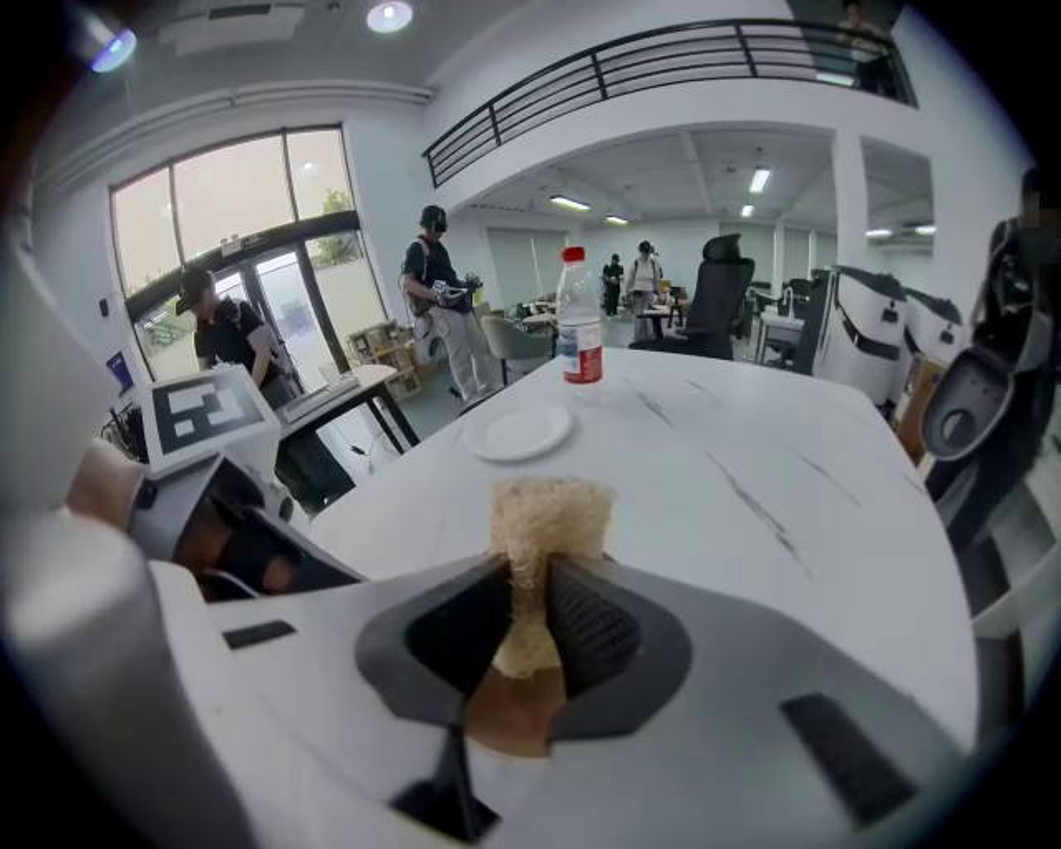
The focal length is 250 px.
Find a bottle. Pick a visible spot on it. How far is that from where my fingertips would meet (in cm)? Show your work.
Where the fingertips would meet: at (518, 548), depth: about 10.7 cm
Bottle: at (581, 345), depth: about 33.7 cm
Forward = object depth - fingertip depth = 33.7 - 10.7 = 23.0 cm
Right of the fingertips: about 7.3 cm
Down from the fingertips: about -17.2 cm
Distance = sqrt(forward^2 + right^2 + down^2) = sqrt(23.0^2 + 7.3^2 + (-17.2)^2) = 29.6 cm
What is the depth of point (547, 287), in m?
5.153
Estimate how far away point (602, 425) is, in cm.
33.5
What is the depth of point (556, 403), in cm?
39.5
